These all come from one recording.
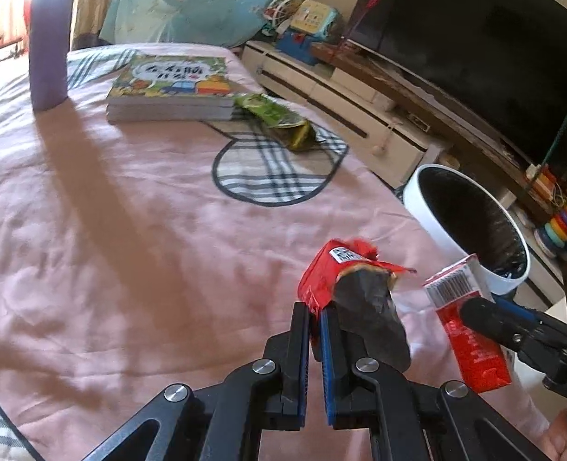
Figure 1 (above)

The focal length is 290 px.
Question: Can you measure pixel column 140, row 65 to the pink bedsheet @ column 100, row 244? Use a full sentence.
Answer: Pixel column 140, row 65 and the pink bedsheet @ column 100, row 244 are 31.8 cm apart.

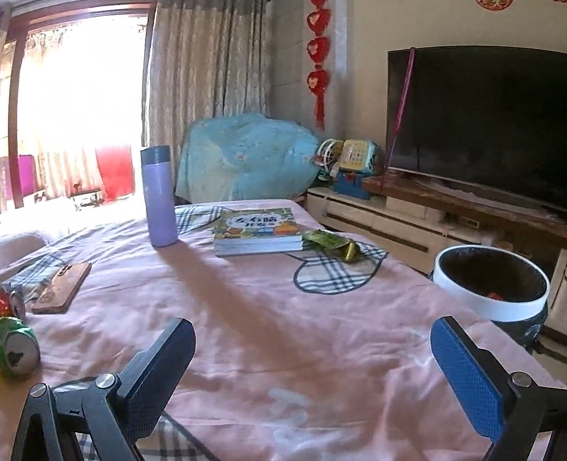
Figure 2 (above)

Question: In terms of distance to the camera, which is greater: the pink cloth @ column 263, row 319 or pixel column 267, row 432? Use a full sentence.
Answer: For the pink cloth @ column 263, row 319 versus pixel column 267, row 432, the deeper object is the pink cloth @ column 263, row 319.

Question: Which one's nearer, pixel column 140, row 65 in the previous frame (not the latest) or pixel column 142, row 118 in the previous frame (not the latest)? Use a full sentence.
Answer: Of pixel column 140, row 65 in the previous frame (not the latest) and pixel column 142, row 118 in the previous frame (not the latest), the camera is closer to pixel column 142, row 118 in the previous frame (not the latest).

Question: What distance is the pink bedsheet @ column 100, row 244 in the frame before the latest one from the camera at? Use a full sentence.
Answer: The camera depth at the pink bedsheet @ column 100, row 244 in the frame before the latest one is 19.7 cm.

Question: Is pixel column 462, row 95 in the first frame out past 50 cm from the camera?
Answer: yes

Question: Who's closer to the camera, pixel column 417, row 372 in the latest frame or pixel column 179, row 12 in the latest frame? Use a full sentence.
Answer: Weighing pixel column 417, row 372 in the latest frame against pixel column 179, row 12 in the latest frame for camera distance, the nearer is pixel column 417, row 372 in the latest frame.

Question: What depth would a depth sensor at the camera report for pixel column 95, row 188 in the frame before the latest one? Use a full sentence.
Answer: Seen from the camera, pixel column 95, row 188 in the frame before the latest one lies at a depth of 23.0 cm.

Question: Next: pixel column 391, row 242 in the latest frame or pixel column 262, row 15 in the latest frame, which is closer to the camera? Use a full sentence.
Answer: From the camera's viewpoint, the closer of pixel column 391, row 242 in the latest frame and pixel column 262, row 15 in the latest frame is pixel column 391, row 242 in the latest frame.

